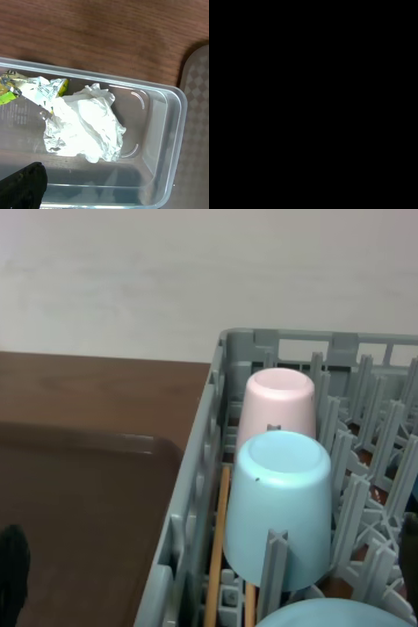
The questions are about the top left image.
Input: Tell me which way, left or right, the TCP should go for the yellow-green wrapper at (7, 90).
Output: left
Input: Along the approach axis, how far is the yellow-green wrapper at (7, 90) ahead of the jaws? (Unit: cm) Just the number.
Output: 12.2
